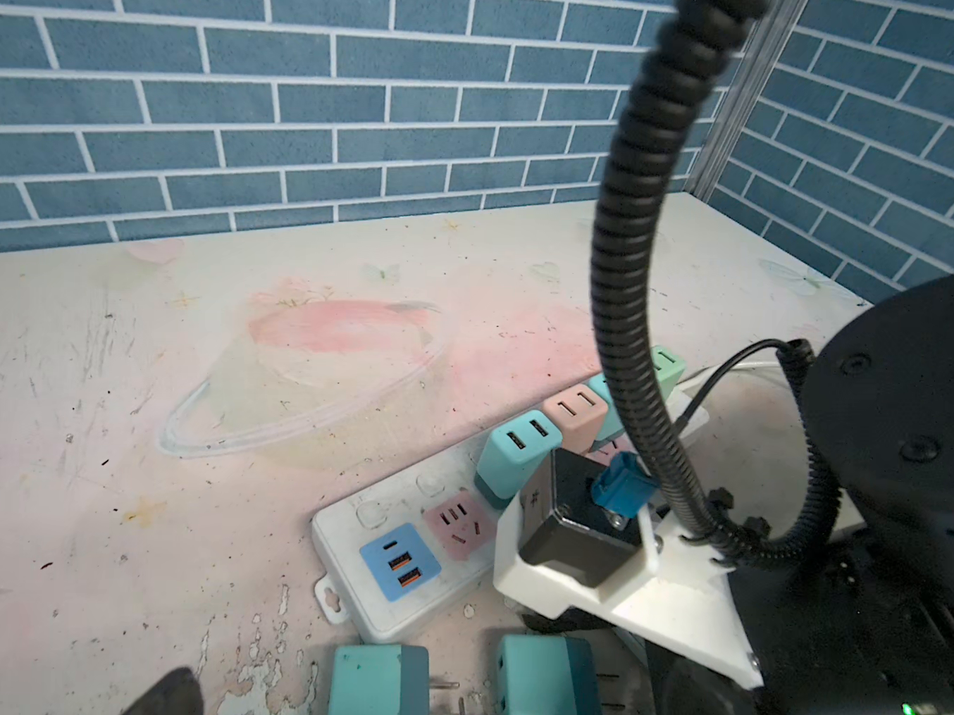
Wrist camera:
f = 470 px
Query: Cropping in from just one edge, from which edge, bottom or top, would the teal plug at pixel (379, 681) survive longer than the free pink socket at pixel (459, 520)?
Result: Top
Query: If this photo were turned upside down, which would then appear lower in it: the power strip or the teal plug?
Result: The power strip
